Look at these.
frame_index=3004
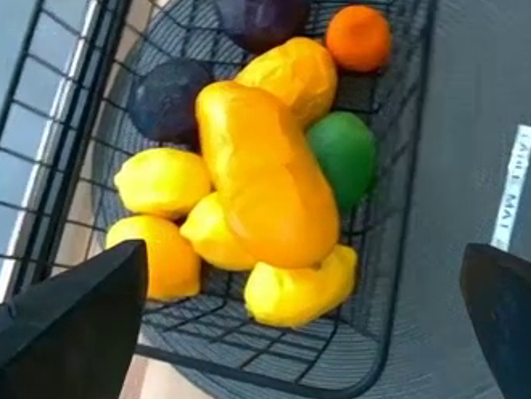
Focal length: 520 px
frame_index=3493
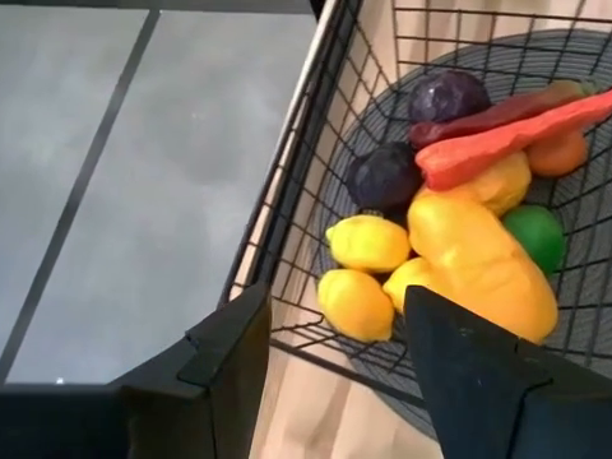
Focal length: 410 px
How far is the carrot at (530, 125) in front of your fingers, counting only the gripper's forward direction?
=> Depth-wise, along the approach, the carrot at (530, 125) lies in front of the fingers by 195 mm.
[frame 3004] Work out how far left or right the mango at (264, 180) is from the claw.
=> The side-to-side move that centers the gripper on the mango at (264, 180) is 13 mm left.
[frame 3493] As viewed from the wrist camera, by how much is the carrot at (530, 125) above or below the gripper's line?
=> The TCP, moving up or down in the tool frame to center on the carrot at (530, 125), needs to go 29 mm up.
